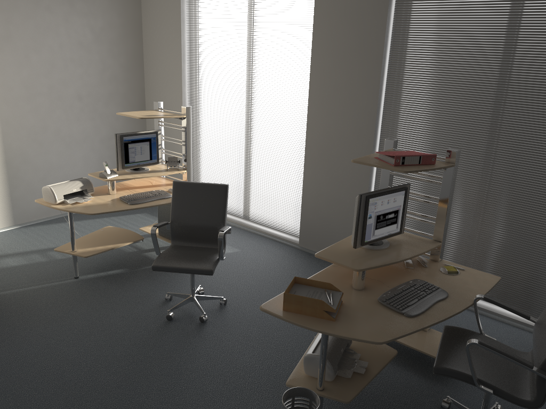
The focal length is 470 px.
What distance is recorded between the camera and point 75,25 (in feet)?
18.7

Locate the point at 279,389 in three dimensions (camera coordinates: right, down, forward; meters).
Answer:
(0.04, 1.24, 3.18)

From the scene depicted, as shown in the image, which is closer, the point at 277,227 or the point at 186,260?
the point at 186,260

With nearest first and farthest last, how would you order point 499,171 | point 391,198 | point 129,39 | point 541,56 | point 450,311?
point 450,311, point 391,198, point 541,56, point 499,171, point 129,39

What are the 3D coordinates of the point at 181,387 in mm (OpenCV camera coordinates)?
(-612, 1223, 3148)

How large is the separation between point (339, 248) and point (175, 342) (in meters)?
1.48

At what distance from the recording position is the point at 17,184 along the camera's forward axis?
5.59 metres

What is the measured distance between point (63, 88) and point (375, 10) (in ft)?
12.4

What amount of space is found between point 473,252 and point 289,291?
2.21 metres

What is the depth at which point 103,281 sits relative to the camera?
14.7 ft

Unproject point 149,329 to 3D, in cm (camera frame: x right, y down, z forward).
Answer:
(-99, 100, 377)

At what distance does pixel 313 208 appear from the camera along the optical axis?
5188mm

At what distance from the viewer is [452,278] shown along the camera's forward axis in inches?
127

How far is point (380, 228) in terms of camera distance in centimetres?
323

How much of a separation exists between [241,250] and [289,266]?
2.09 feet

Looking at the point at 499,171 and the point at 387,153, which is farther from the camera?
the point at 499,171

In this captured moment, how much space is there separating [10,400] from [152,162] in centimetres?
266

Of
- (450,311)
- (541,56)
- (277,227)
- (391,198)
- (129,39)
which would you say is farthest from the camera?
(129,39)

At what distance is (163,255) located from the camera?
12.5 feet

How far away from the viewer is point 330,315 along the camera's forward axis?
105 inches

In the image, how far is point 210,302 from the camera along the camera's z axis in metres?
4.21

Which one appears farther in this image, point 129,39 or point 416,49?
point 129,39

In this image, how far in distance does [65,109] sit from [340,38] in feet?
11.4
